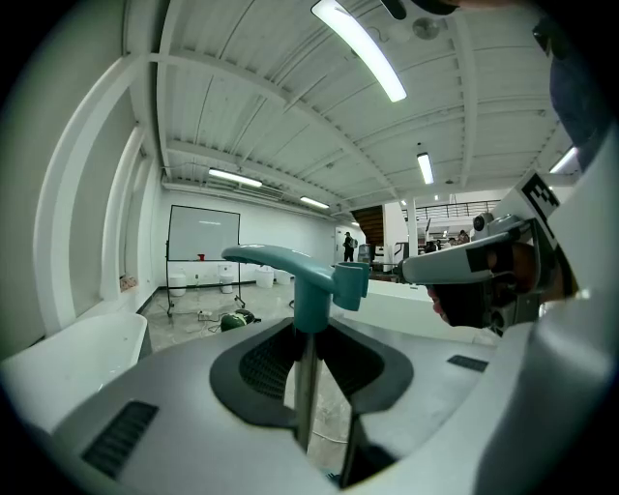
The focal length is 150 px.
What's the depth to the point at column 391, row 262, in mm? 4667
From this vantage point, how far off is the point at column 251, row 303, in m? 2.726
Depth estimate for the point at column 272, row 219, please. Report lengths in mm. 4950
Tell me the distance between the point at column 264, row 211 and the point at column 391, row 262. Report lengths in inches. 184.9
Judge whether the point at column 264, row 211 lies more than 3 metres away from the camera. yes
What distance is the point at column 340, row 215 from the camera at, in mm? 6382
